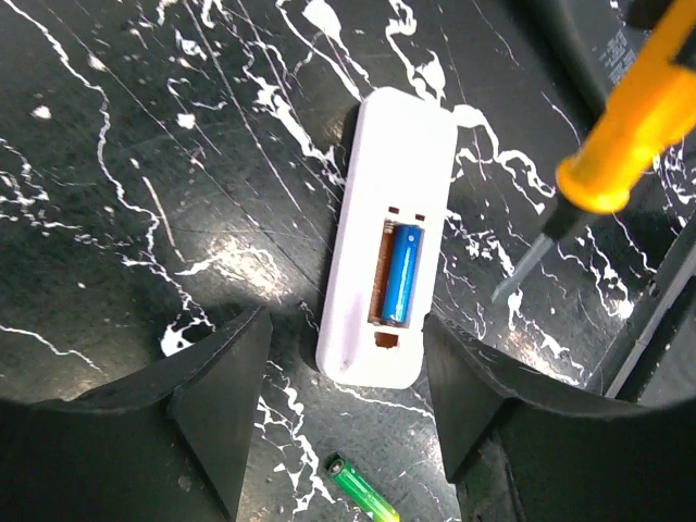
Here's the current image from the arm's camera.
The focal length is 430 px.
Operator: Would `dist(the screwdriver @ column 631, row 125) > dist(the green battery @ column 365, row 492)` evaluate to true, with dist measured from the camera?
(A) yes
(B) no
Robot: (B) no
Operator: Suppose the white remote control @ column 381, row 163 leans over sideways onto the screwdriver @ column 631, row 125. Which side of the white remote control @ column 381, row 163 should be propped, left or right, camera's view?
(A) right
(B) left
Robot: (A) right
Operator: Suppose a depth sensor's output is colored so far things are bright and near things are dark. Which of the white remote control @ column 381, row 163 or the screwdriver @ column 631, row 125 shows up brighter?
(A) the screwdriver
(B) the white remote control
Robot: (B) the white remote control
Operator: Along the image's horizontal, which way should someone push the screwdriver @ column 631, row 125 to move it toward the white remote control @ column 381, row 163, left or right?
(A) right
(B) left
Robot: (B) left
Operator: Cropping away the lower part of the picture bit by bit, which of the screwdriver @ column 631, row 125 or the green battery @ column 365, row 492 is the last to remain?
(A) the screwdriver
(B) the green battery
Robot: (A) the screwdriver
